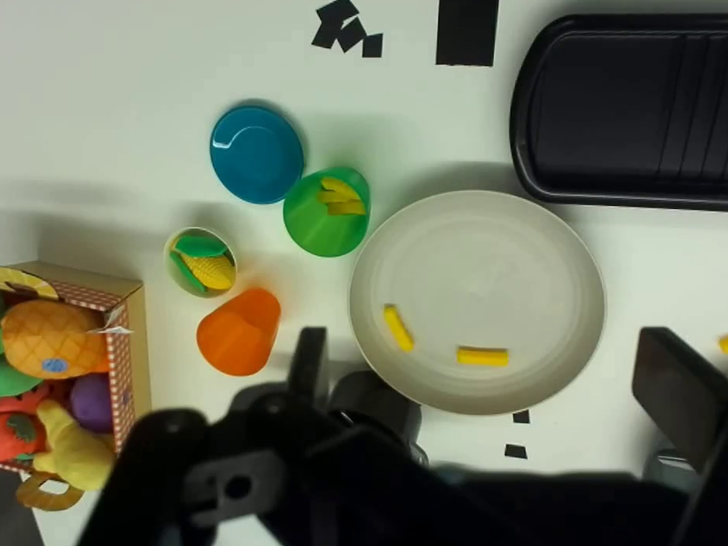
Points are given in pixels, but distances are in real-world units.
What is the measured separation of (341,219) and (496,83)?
187mm

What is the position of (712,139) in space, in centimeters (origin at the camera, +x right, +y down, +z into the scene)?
(29.5, -11.3, 48.1)

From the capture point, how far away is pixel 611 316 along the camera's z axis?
572 millimetres

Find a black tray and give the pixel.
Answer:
(677, 109)

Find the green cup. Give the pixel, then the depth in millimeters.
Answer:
(312, 230), 543 millimeters

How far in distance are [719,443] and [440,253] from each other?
48.0 cm

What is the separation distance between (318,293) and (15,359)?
0.306 m

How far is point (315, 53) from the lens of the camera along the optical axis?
52.4cm

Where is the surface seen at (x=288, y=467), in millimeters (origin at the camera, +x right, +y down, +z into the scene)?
(-14, 35, 102)

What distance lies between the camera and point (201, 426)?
0.109 metres

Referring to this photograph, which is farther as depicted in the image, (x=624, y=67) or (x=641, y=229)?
(x=641, y=229)

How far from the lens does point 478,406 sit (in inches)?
24.30

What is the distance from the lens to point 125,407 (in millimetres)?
644

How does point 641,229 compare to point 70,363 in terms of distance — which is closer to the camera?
point 641,229

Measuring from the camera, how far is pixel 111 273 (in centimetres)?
67.4

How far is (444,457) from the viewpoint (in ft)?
2.265

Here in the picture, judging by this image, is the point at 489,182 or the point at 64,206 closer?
the point at 489,182

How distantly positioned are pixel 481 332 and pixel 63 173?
0.488 metres

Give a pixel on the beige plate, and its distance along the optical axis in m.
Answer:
[474, 248], 0.564 m

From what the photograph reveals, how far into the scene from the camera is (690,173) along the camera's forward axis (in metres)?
0.495
